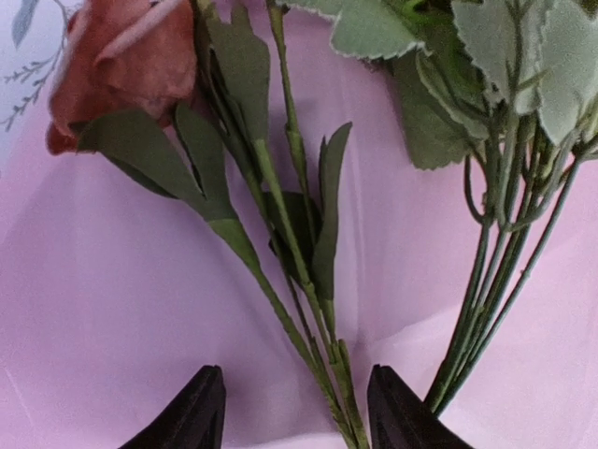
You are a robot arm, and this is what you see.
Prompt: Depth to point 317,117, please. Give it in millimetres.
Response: 104

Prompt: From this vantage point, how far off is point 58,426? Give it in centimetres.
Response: 8.4

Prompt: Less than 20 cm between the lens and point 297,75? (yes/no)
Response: yes

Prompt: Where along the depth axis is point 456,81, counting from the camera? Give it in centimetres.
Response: 7.2

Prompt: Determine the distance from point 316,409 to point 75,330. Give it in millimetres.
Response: 89

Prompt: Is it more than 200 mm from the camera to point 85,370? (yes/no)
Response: no

